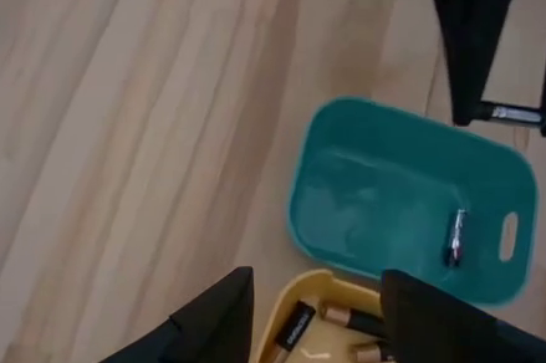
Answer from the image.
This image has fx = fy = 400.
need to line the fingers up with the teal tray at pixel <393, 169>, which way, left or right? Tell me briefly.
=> Right, I think.
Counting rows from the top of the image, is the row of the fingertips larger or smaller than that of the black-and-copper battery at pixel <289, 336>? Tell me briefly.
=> The row number is smaller for the fingertips.
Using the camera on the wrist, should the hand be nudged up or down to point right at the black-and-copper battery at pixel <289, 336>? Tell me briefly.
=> The answer is down.
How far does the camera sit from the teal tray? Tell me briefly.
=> Its depth is about 30 centimetres.
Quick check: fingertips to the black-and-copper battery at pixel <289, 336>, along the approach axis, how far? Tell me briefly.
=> 12 centimetres in the pointing direction.
